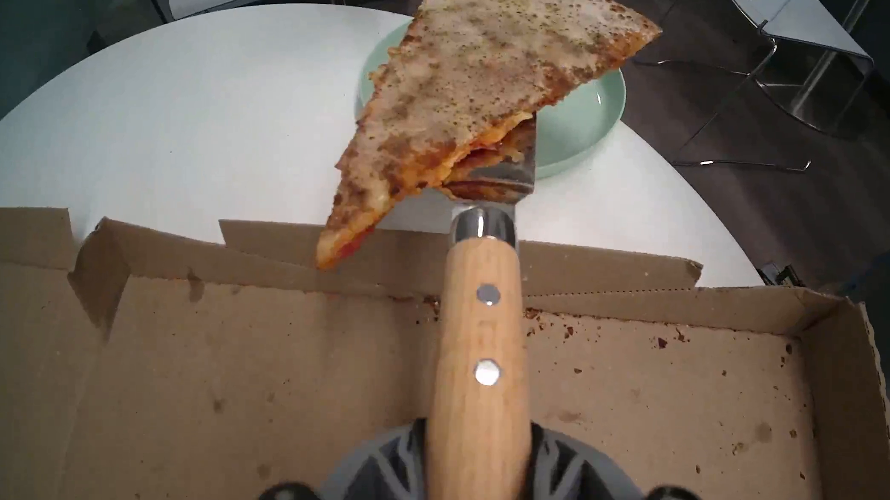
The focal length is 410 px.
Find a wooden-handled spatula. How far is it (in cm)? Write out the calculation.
Pixel: (479, 360)
Edges: (437, 362), (525, 364)
Apparent span = sqrt((525 - 437)**2 + (364 - 362)**2) = 88 px
Real span ~ 2.5 cm
Depth = focal length * real span / apparent span = 410 * 2.5 / 88 = 11.6 cm
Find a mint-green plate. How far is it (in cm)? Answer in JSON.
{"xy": [589, 111], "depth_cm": 28.3}
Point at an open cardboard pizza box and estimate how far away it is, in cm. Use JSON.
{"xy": [677, 406], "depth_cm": 20.3}
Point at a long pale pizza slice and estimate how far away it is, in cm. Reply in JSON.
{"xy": [469, 71], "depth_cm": 15.4}
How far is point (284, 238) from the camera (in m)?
0.206
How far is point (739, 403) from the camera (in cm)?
20.3
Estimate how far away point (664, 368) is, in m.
0.211
